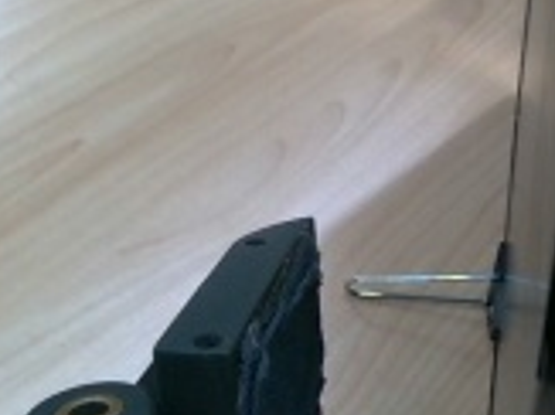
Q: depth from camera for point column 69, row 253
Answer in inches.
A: About 13.5 in.
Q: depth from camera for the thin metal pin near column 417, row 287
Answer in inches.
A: About 13.8 in.
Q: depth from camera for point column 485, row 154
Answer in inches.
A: About 15.7 in.
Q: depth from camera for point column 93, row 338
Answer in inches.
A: About 12.8 in.
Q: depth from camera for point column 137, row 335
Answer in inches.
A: About 12.9 in.
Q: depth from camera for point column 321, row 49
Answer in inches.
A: About 16.7 in.
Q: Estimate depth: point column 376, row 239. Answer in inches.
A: About 14.3 in.
